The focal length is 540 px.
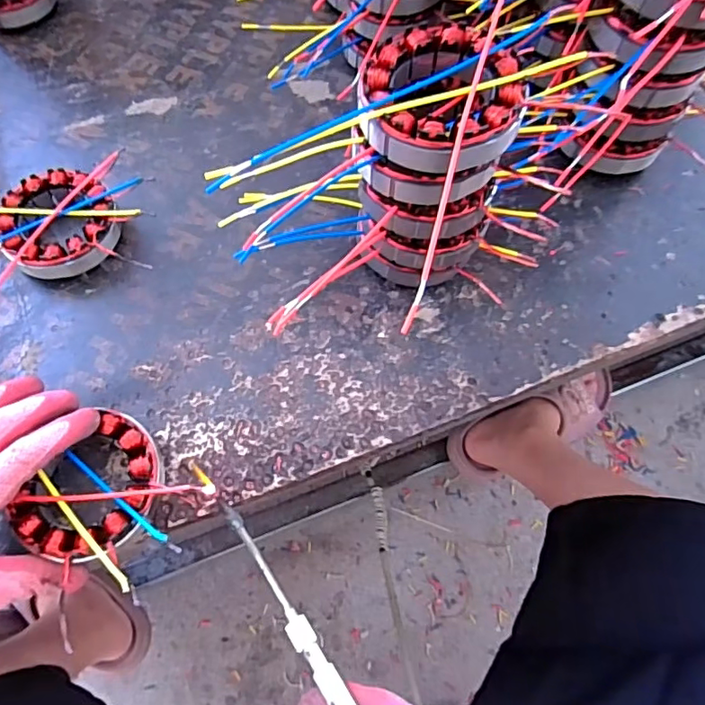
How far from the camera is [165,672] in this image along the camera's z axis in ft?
2.60

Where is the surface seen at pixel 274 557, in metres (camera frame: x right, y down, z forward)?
(-0.122, 0.313, 0.853)

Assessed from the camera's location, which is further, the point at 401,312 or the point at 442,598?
the point at 442,598

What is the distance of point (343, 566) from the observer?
85.4cm

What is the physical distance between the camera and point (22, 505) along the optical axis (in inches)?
12.11

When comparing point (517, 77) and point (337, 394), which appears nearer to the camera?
point (517, 77)

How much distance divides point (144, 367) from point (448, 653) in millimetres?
672

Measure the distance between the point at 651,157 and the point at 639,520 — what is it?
12.63 inches

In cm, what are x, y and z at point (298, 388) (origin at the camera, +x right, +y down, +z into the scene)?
(-3.8, 2.4, 37.7)

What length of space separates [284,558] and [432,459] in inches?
11.35

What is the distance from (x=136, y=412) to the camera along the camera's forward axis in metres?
0.36

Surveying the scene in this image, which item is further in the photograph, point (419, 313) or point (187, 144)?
point (187, 144)

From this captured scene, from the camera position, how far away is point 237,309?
1.305ft

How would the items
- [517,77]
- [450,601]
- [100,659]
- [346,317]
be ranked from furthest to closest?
[450,601] > [100,659] > [346,317] > [517,77]

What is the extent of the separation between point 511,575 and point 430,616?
0.14 meters

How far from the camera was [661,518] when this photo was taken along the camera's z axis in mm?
522

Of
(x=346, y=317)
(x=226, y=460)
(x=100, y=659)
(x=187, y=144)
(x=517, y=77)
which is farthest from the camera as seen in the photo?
(x=100, y=659)

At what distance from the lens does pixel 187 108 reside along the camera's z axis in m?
0.47

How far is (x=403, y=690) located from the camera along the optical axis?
80.0cm

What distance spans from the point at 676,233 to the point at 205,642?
79.1 cm

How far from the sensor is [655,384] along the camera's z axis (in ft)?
3.22

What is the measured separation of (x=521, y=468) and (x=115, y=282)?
49.5 cm

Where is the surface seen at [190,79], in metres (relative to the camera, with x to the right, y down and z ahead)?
(-0.154, -0.258, 0.487)
